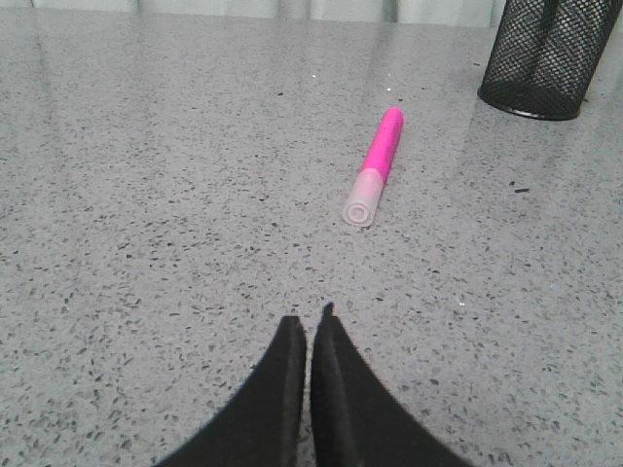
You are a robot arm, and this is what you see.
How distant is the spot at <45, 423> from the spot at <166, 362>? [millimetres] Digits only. 38
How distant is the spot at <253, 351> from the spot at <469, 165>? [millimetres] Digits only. 196
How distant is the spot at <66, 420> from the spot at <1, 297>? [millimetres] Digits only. 64
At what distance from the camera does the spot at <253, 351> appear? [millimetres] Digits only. 170
